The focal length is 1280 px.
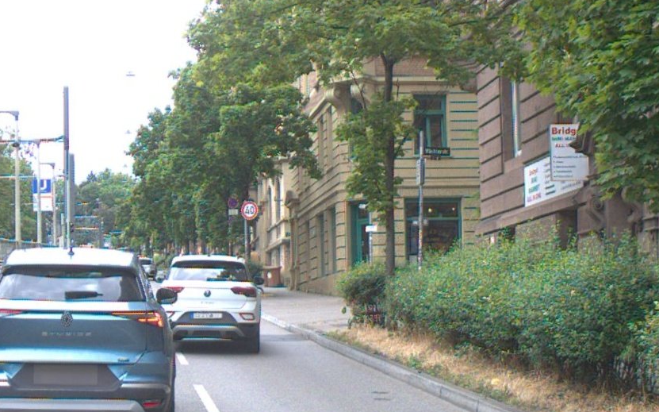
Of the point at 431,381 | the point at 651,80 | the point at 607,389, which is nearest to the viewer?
the point at 651,80

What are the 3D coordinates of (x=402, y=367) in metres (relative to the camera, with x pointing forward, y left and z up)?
(17.13, -0.97, -2.05)

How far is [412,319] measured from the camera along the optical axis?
19.5 metres

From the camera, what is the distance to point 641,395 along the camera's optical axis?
38.0 ft

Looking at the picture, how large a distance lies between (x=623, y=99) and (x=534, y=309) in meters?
2.57

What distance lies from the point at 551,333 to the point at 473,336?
3964mm

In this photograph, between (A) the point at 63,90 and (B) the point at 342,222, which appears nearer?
(B) the point at 342,222

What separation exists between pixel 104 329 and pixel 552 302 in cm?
470

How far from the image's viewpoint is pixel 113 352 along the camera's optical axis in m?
9.45

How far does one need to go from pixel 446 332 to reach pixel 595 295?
570cm

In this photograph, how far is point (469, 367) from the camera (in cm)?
1575

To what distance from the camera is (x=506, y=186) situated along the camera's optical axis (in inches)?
1008

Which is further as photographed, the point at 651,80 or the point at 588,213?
the point at 588,213

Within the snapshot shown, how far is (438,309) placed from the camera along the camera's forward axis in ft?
55.5

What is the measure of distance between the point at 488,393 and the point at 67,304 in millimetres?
5600

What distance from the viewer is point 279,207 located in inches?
2433

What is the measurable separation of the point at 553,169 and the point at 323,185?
1078 inches

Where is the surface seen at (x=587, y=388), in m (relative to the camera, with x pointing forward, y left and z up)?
(12.53, -2.47, -1.68)

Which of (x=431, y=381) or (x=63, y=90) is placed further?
(x=63, y=90)

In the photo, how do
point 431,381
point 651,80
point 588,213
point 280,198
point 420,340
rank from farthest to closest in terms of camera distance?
point 280,198 → point 588,213 → point 420,340 → point 431,381 → point 651,80

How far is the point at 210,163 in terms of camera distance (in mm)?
46184

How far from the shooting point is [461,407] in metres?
13.8

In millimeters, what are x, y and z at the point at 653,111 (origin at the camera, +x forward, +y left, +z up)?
(10581, -2593, 722)
